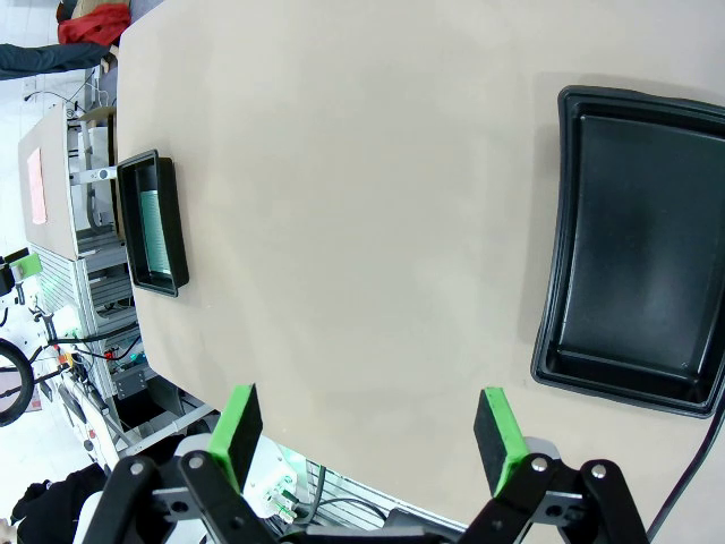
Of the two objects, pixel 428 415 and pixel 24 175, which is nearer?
pixel 428 415

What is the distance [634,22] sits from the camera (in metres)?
0.178

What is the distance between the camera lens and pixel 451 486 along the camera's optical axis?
0.354 meters

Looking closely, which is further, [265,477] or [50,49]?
[50,49]

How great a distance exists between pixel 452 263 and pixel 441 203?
0.046 meters

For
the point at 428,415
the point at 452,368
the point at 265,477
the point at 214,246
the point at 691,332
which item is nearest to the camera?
the point at 691,332

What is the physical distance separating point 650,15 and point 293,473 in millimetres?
819

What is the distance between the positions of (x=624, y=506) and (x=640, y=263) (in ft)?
0.662

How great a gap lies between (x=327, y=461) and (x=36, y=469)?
2828mm

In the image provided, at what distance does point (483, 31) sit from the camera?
23.7cm

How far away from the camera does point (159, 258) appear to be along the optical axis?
53.6cm

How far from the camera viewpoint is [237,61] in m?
0.367

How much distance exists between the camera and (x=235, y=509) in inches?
3.02

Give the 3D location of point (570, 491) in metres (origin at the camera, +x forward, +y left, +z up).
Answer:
(0.083, -0.053, -0.053)

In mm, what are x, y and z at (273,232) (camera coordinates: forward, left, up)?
(396, 88, 50)

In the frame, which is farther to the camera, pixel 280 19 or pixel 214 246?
pixel 214 246

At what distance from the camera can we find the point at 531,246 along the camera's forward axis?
263 millimetres

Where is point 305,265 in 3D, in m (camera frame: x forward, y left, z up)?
(0.383, 0.054, 0.016)

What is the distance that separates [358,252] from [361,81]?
144 mm

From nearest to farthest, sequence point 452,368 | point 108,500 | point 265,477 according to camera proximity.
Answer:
point 108,500 < point 452,368 < point 265,477

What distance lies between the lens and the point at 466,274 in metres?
0.296

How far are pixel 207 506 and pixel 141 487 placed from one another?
21 millimetres

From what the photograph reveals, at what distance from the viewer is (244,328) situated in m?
0.463
